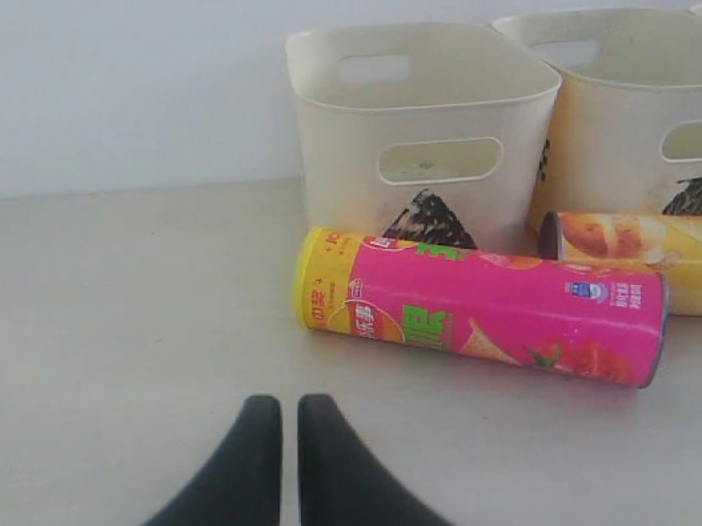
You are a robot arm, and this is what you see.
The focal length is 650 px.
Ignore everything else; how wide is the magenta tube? 2.5 in
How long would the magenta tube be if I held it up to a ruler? 8.2 in
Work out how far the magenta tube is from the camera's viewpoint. 14.9 in
